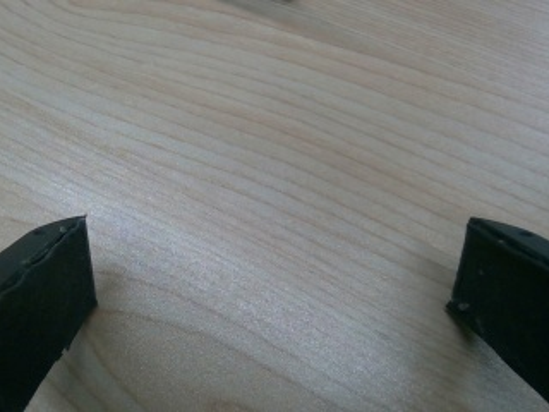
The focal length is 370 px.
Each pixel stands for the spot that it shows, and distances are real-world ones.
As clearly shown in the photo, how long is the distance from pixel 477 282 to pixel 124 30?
136mm

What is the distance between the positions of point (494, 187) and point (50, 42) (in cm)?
15.4

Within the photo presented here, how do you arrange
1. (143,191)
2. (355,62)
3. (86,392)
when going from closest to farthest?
(86,392)
(143,191)
(355,62)

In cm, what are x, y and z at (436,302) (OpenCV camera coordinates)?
(4.0, 2.4, 9.6)

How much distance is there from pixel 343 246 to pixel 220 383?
46mm

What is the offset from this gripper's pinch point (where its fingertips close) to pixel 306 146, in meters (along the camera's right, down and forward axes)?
(0.011, -0.026, 0.002)

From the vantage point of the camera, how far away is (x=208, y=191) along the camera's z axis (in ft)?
0.342

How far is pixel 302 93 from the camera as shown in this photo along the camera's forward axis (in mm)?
124

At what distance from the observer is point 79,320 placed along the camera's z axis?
74mm

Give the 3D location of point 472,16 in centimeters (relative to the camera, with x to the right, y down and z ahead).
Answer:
(7.5, -7.2, 14.9)

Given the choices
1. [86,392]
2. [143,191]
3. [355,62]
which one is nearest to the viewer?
[86,392]

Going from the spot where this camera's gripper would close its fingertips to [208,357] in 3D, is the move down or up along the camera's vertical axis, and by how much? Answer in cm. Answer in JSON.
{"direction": "down", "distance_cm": 2.6}

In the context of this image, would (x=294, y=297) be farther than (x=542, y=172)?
No

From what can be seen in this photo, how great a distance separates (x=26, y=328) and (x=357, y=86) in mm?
115

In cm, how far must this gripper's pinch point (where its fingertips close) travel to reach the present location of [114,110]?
6.3

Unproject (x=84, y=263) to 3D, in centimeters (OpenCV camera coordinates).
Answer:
(-4.0, 1.2, 7.5)

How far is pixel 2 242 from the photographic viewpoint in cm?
9.2

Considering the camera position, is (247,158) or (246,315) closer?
(246,315)

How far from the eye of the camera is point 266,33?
136 millimetres

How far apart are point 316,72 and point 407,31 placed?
0.137 feet

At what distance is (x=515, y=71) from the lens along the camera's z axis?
13.7 cm

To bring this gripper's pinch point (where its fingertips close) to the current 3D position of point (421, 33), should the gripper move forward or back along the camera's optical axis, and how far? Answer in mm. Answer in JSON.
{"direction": "forward", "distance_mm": 30}

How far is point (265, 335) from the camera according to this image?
0.088m

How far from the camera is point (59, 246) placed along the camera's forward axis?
0.066 metres

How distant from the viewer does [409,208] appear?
10.7 centimetres

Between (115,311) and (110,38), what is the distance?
98 mm

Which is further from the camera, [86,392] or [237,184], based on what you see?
[237,184]
